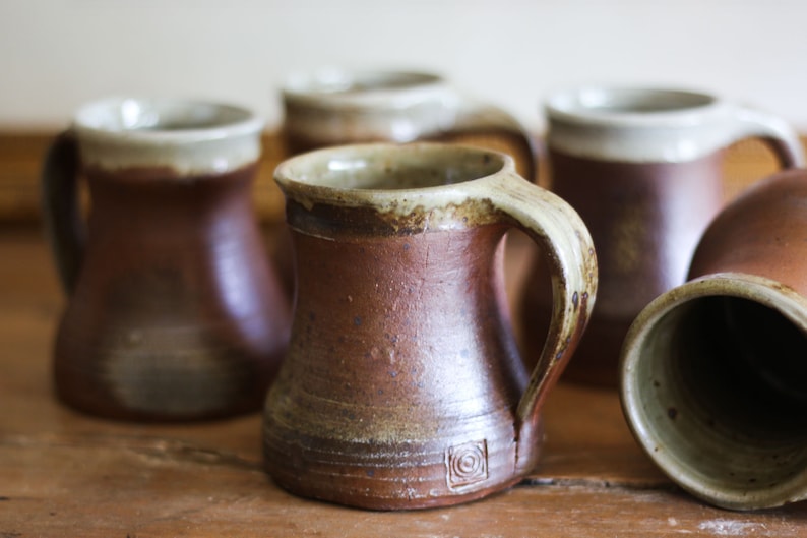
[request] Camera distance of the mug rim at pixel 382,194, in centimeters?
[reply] Maybe 53.7 cm.
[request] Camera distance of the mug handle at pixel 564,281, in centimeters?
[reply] Maybe 54.1 cm.
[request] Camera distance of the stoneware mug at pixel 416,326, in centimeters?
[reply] Maybe 55.6 cm.
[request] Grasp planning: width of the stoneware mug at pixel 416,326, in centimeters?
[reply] 12.4 cm
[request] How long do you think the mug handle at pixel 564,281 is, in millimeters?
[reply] Somewhere around 92 mm.
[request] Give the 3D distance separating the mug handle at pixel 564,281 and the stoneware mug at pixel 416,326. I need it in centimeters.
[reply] They're about 5.3 cm apart.
